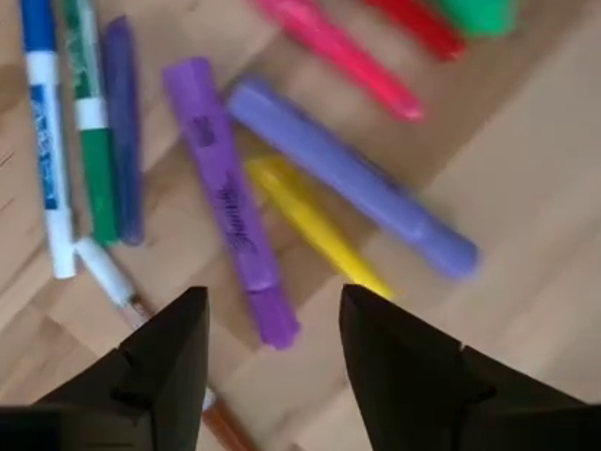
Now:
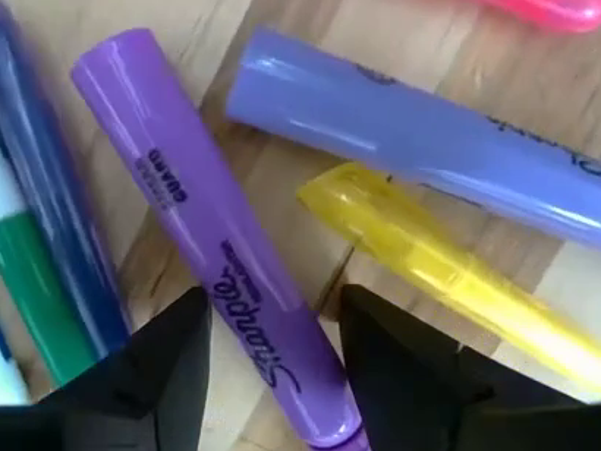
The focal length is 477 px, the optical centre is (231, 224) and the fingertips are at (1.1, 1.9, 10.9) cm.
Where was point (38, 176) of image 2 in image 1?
[121, 112]
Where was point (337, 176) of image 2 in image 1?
[268, 162]
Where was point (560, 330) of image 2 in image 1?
[367, 272]
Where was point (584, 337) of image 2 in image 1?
[377, 277]
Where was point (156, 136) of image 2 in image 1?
[199, 111]
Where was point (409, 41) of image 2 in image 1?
[330, 98]
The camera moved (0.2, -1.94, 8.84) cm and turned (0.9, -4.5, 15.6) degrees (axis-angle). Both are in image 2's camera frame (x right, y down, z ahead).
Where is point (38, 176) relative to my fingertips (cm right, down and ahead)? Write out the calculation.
Same point in image 1: (121, 112)
Lens distortion: small
With the camera's turn undone = (121, 112) rotated by (-0.9, 4.5, -15.6) degrees = (135, 150)
Disparity in x = 135 - 38 = 97 px
Pixels from centre = 135 - 231 = -96 px
Depth = (focal length · move right - pixels from centre · move ahead) / disparity = (477 · 0.2 - (-96) · 8.84) / 97 = (95.4 - (-848.64)) / 97 = 944.04 / 97 = 9.7 cm
Right of the camera = (x - centre x) · depth / focal length = (38 - 231) · 9.7 / 477 = -3.9 cm
Down from the camera = (y - centre y) · depth / focal length = (176 - 224) · 9.7 / 477 = -1.0 cm
From the fingertips = (right, down, depth) - fingertips = (-3.9, -1.0, 9.7) - (1.1, 1.9, 10.9) = (-5.0, -2.9, -1.2) cm
Between the fingers? no
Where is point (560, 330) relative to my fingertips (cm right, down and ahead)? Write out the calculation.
Same point in image 1: (367, 272)
Lens distortion: small
With the camera's turn undone = (367, 272) rotated by (-0.9, 4.5, -15.6) degrees = (418, 236)
Disparity in x = 418 - 560 = -142 px
Pixels from centre = 418 - 231 = 187 px
Depth = (focal length · move right - pixels from centre · move ahead) / disparity = (477 · 0.2 - 187 · 8.84) / (-142) = (95.4 - 1653.08) / (-142) = -1557.68 / (-142) = 11.0 cm
Right of the camera = (x - centre x) · depth / focal length = (560 - 231) · 11.0 / 477 = 7.6 cm
Down from the camera = (y - centre y) · depth / focal length = (330 - 224) · 11.0 / 477 = 2.4 cm
From the fingertips = (right, down, depth) - fingertips = (7.6, 2.4, 11.0) - (1.1, 1.9, 10.9) = (6.5, 0.5, 0.1) cm
Between the fingers? no
